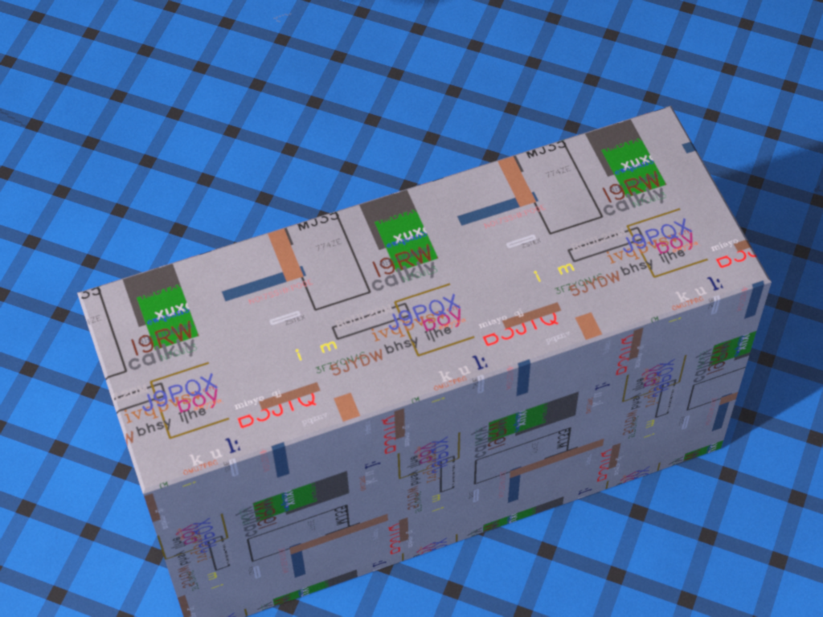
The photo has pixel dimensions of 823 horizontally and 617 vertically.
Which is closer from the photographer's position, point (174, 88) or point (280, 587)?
point (280, 587)

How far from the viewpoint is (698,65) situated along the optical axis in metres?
0.600

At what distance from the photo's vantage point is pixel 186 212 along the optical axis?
1.876ft

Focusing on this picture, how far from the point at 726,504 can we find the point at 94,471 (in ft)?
0.607

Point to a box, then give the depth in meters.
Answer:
(429,362), 0.434 meters

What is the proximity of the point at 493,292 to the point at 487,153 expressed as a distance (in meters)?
0.146

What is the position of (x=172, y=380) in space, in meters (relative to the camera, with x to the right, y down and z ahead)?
(-0.058, 0.017, 0.432)

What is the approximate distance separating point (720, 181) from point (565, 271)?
0.477ft

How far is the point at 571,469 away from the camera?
1.633 feet

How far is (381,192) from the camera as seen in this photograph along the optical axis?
0.575 m

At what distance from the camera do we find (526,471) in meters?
0.487

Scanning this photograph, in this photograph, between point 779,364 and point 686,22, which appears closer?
point 779,364

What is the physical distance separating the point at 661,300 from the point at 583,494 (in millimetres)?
93

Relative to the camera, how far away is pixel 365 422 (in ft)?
1.407

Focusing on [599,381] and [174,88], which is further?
[174,88]

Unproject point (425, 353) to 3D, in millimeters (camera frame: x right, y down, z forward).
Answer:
(3, 11, 435)

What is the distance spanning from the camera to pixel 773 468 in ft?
1.714

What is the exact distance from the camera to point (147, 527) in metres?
0.515
